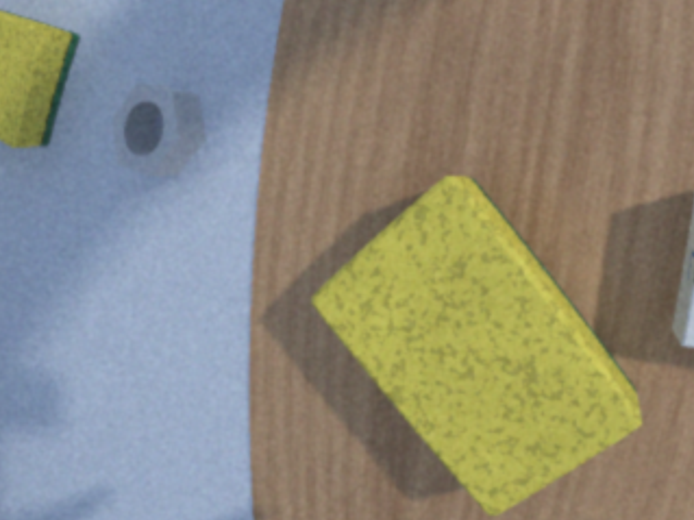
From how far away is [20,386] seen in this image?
0.35 m

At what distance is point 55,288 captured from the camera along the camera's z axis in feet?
1.04

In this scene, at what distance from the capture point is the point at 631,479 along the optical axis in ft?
0.67

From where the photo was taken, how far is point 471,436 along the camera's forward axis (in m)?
0.19

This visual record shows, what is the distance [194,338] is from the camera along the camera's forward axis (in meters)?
0.28

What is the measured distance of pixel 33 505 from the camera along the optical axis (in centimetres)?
37.4

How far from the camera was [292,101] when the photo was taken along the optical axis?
24.1 centimetres

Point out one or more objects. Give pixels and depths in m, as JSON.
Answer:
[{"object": "nut", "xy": [142, 127], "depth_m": 0.266}, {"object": "sponge", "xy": [479, 347], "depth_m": 0.188}]
